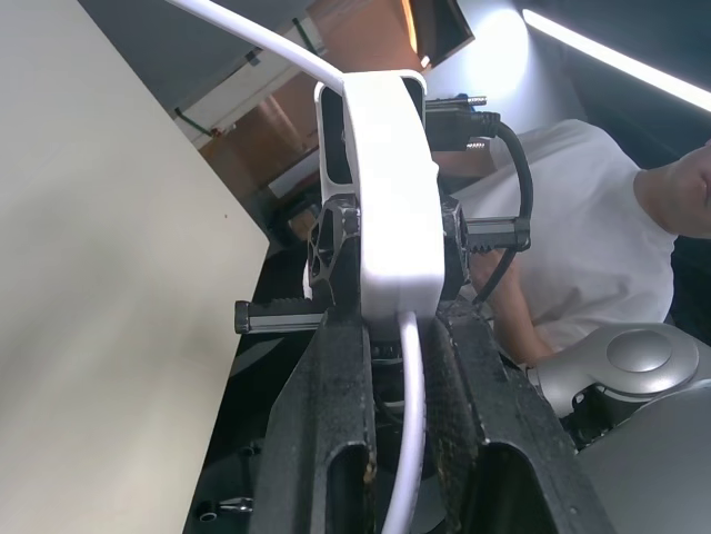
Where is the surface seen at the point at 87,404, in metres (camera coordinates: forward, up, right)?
(0.300, -0.094, -0.186)

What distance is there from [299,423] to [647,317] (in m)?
0.90

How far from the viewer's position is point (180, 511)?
0.32 m

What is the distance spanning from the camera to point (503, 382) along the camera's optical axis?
0.07 metres

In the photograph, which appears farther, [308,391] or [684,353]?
[684,353]

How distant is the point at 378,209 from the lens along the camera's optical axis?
0.261 feet

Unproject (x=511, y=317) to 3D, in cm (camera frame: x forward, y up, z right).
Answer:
(78.8, -8.8, 28.1)

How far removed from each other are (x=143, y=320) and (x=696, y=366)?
43.0cm

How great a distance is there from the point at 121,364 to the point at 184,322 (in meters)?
0.10

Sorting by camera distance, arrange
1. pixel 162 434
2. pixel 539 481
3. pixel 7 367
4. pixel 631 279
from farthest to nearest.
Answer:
pixel 631 279 > pixel 162 434 > pixel 7 367 > pixel 539 481

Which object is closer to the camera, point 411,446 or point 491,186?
point 411,446

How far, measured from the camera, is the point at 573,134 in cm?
86.4

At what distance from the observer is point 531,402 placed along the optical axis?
0.07 m

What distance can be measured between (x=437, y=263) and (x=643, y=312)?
2.858 feet

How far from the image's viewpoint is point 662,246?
2.615 ft

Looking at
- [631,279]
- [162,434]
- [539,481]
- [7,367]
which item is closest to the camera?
[539,481]

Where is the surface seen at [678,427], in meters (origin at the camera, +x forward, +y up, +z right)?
(0.247, -0.091, 0.184)

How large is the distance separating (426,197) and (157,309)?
0.40m

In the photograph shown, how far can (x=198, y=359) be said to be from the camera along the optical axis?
0.43 meters

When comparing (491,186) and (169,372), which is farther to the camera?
(491,186)

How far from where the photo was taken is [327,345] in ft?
0.24

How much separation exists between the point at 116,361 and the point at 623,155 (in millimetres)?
933

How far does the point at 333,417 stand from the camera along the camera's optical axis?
0.201ft
